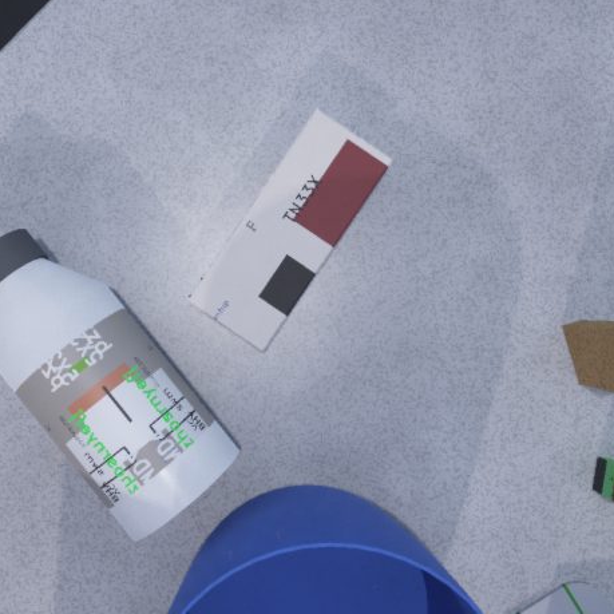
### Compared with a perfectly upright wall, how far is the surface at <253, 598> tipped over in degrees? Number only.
90

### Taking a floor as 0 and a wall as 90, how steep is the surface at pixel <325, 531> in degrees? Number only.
89

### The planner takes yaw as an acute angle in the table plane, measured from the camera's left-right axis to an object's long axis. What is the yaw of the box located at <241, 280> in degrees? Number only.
56

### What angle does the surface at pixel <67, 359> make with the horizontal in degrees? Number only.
6

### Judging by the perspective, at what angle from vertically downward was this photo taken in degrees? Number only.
4

